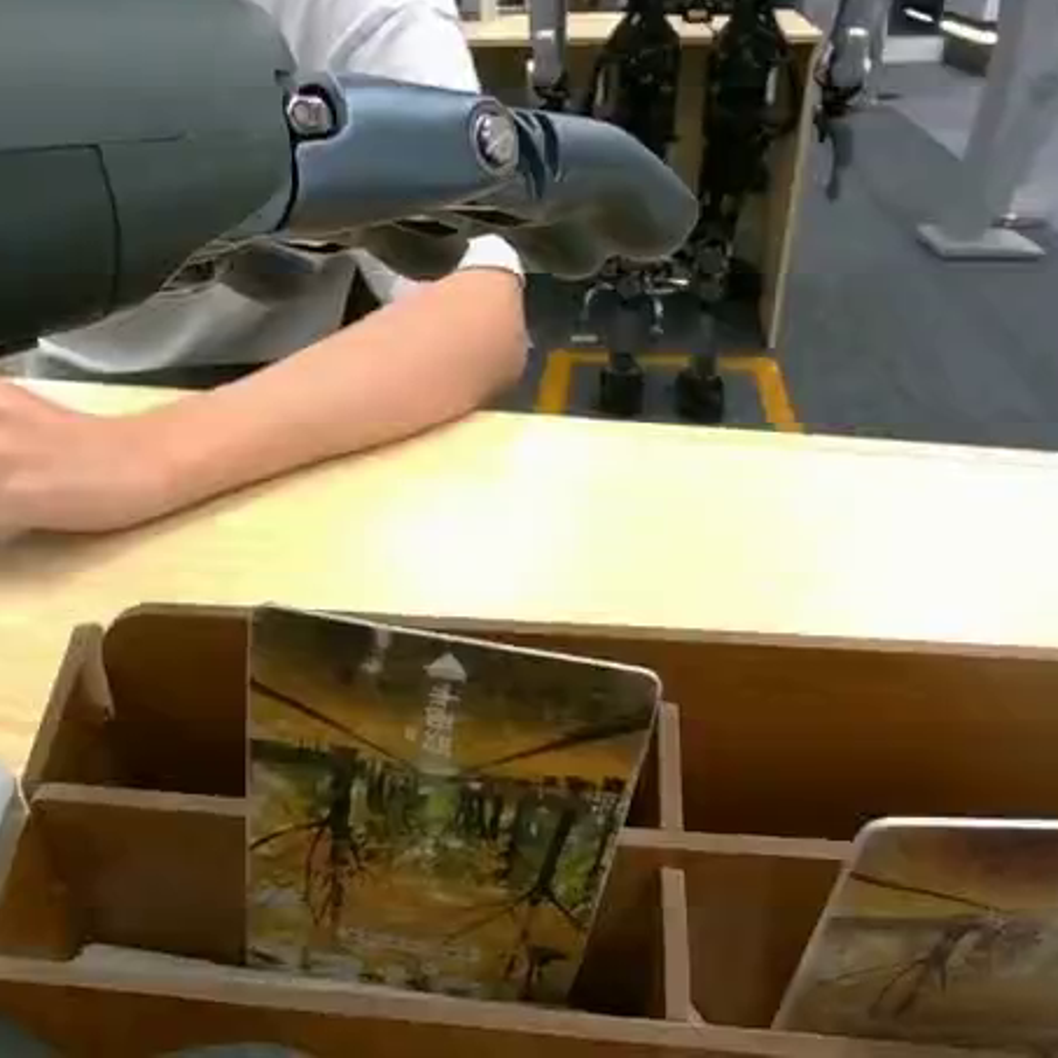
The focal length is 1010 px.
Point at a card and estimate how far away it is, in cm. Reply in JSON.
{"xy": [442, 802], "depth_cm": 14.2}
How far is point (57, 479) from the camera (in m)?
0.420
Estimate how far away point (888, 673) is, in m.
0.156
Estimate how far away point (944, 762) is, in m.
0.163
